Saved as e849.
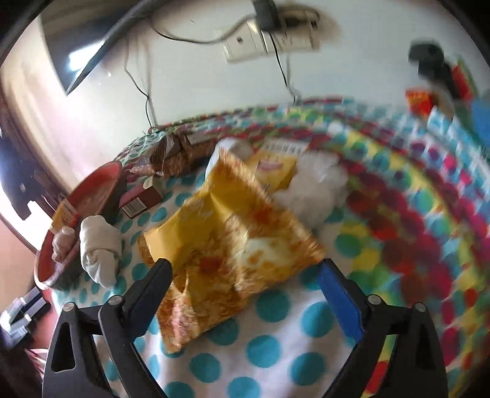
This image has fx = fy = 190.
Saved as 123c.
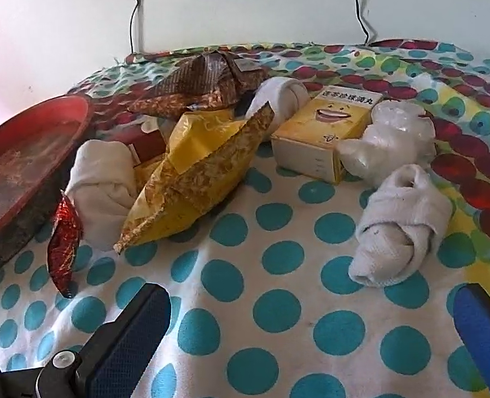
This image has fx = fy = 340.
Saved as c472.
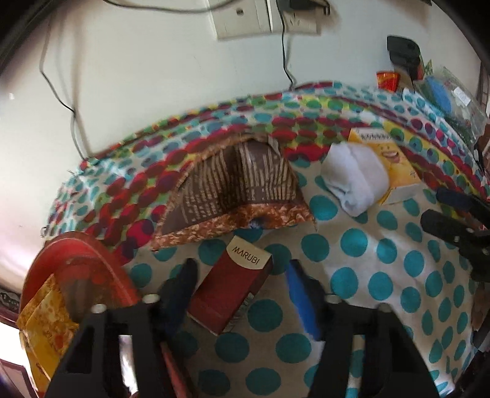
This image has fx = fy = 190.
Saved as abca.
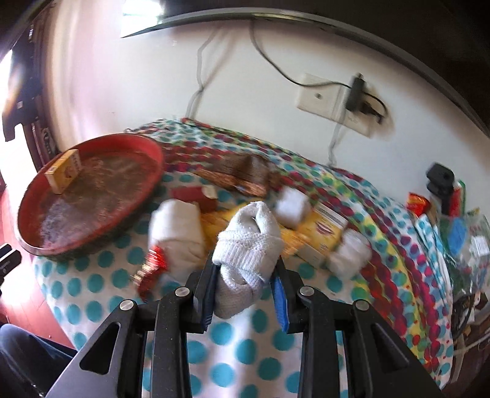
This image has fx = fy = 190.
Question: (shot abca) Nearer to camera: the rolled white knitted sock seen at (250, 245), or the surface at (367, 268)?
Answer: rolled white knitted sock seen at (250, 245)

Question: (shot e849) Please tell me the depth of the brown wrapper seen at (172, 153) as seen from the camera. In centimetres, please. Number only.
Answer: 21

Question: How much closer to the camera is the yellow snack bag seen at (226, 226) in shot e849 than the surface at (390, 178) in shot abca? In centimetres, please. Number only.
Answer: 23

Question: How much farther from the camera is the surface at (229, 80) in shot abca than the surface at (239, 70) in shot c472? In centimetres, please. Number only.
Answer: 15

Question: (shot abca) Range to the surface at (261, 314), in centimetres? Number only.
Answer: 16

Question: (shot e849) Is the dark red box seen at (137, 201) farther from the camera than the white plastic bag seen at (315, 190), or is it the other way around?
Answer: dark red box

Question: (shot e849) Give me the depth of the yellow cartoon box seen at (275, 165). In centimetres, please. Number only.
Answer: 17

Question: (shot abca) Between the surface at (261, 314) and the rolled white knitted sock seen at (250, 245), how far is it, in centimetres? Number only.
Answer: 11

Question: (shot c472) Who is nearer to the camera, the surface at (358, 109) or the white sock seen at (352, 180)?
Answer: white sock seen at (352, 180)

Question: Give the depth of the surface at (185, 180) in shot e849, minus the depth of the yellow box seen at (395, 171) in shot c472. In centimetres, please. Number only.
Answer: 12

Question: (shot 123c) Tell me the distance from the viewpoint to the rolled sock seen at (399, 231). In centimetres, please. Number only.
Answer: 14

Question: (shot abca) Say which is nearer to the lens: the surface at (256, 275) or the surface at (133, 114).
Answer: surface at (256, 275)

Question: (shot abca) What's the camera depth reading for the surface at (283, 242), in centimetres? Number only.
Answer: 10

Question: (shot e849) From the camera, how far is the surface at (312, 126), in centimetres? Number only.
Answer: 26

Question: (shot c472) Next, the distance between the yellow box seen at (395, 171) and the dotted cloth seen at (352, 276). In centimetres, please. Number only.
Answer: 10

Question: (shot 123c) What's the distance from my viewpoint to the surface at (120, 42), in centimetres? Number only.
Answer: 56

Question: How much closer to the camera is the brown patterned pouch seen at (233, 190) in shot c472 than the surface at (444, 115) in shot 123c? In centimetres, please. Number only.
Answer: 13

